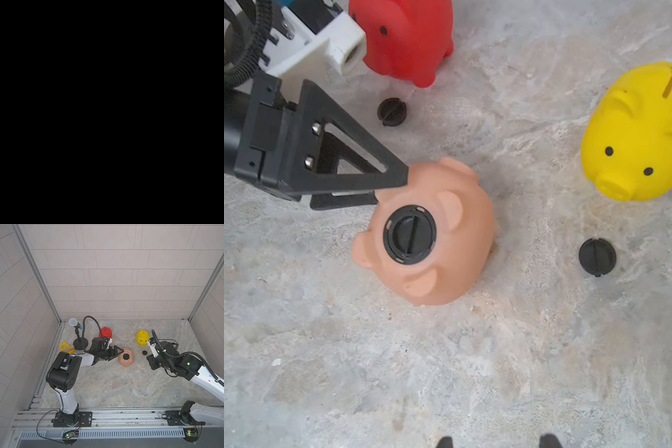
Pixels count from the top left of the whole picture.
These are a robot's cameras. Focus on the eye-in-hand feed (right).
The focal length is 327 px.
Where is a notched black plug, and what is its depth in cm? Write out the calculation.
Location: (410, 235)
Edge pixels: (409, 204), (409, 264)
Size in pixels = 264 - 204 = 60 px
Actual size: about 4.4 cm
Distance = focal length * actual size / size in pixels = 327 * 4.4 / 60 = 24.0 cm
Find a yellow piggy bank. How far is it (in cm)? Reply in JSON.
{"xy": [645, 131], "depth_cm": 26.7}
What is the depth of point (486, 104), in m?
0.40
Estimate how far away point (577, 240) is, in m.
0.35
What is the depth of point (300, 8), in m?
0.24
